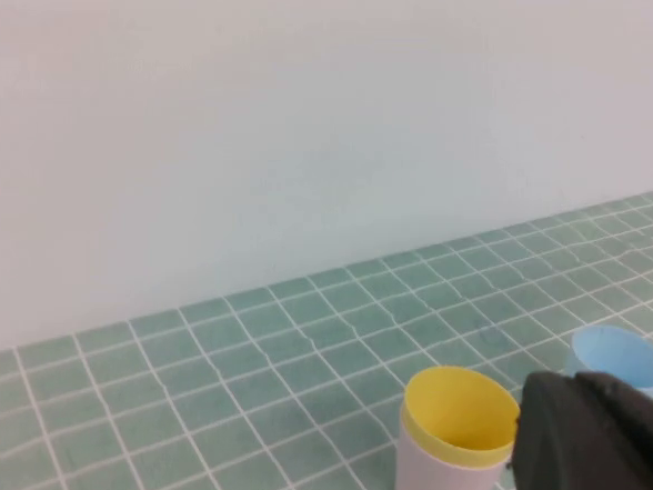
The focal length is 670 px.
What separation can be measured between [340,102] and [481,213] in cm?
26.7

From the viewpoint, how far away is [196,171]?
586 mm

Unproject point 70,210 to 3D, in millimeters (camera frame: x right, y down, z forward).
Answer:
(-209, -28, 549)

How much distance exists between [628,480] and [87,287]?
0.577 metres

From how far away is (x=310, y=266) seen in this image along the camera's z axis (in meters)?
0.721

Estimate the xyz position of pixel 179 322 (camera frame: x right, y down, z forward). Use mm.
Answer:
(-143, 76, 652)

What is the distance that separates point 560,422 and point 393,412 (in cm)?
48.6

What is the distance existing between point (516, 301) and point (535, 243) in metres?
0.135

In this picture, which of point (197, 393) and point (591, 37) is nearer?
point (197, 393)

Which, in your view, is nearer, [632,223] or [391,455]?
[391,455]

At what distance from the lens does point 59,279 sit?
58.1 cm

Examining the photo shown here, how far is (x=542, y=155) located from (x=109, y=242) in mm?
507

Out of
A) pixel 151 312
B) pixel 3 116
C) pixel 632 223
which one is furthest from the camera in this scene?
pixel 632 223

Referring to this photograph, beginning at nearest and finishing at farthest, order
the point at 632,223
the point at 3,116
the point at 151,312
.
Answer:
the point at 3,116 < the point at 151,312 < the point at 632,223

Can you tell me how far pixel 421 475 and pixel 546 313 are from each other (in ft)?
1.064

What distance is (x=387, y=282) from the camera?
73.1 centimetres

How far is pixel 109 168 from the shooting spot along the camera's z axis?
1.790 ft

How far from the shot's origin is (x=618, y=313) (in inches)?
27.94

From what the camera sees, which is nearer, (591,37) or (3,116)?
(3,116)

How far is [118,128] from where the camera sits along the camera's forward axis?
532 millimetres

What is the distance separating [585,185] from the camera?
876mm

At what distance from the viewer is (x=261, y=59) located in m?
0.563

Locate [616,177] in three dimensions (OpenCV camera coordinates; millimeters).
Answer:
(381, -89, 900)
